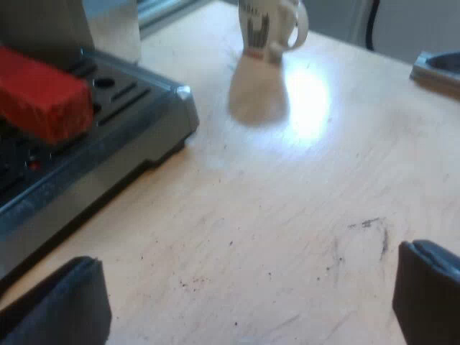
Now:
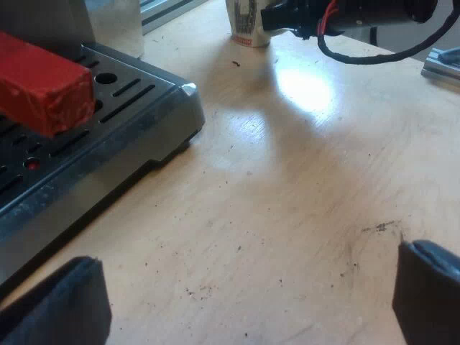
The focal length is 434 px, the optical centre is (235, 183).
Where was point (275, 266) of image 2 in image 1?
[264, 260]
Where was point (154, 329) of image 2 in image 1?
[149, 319]
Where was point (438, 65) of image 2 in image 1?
[426, 69]
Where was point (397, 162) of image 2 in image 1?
[383, 162]
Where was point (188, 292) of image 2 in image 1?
[182, 284]
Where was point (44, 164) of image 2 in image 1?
[45, 164]
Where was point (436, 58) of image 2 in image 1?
[424, 63]
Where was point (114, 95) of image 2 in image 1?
[112, 99]
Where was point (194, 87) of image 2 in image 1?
[189, 90]
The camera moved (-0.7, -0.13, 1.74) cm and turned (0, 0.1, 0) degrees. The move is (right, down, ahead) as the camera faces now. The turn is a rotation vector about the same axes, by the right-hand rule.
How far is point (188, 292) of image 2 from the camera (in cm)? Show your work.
Match in image 1: (182, 284)
Lens distortion: small
Without the rotation = (182, 284) rotated by (0, -0.1, 0) degrees = (181, 284)
Shift in y = 284 - 292 = -8 px, too small to triangulate
Depth by eye ≈ 29.3 cm
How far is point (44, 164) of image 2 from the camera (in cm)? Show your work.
Match in image 1: (45, 164)
Lens distortion: small
Without the rotation = (45, 164) rotated by (0, -0.1, 0) degrees = (44, 164)
Shift in x = 44 - 44 = 0 px, too small to triangulate
Depth by eye ≈ 28.8 cm
